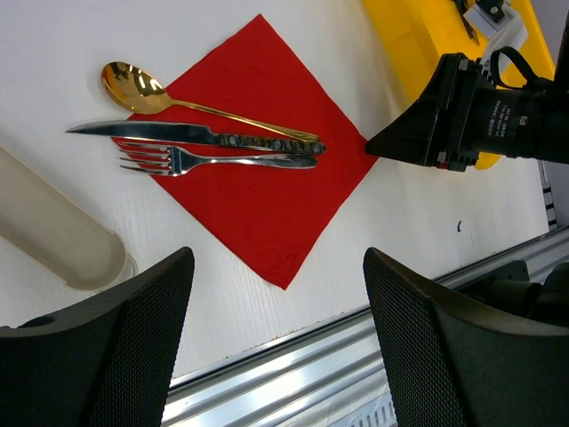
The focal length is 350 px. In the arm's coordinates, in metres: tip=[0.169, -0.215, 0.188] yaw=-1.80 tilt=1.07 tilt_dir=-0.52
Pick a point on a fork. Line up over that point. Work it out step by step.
Fork: at (169, 160)
Where the gripper would land: (185, 257)
Offset right in the image ≈ -0.017 m
Offset up in the image ≈ 0.082 m
Image right, in the arm's axes = (cos(yaw), sin(yaw)) = (cos(-1.80), sin(-1.80)) = (-0.227, -0.974)
Image up, in the arm's axes = (-sin(yaw), cos(yaw)) = (0.974, -0.227)
Move = offset right × image right + offset up × image up = -0.017 × (-0.227, -0.974) + 0.082 × (0.974, -0.227) = (0.084, -0.002) m
New position = tip + move = (0.169, -0.215) + (0.084, -0.002) = (0.253, -0.217) m
Length of the move = √(0.084² + (-0.002)²) = 0.084 m
Lined up before moving (within 0.02 m)? 0.084 ≥ 0.02, so no
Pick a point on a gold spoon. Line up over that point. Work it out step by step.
Gold spoon: at (129, 84)
Where the gripper would land: (185, 257)
Offset right in the image ≈ -0.053 m
Offset up in the image ≈ 0.134 m
Image right, in the arm's axes = (cos(yaw), sin(yaw)) = (cos(-1.80), sin(-1.80)) = (-0.227, -0.974)
Image up, in the arm's axes = (-sin(yaw), cos(yaw)) = (0.974, -0.227)
Move = offset right × image right + offset up × image up = -0.053 × (-0.227, -0.974) + 0.134 × (0.974, -0.227) = (0.143, 0.021) m
New position = tip + move = (0.169, -0.215) + (0.143, 0.021) = (0.312, -0.194) m
Length of the move = √(0.143² + 0.021²) = 0.145 m
Lined up before moving (within 0.02 m)? 0.145 ≥ 0.02, so no
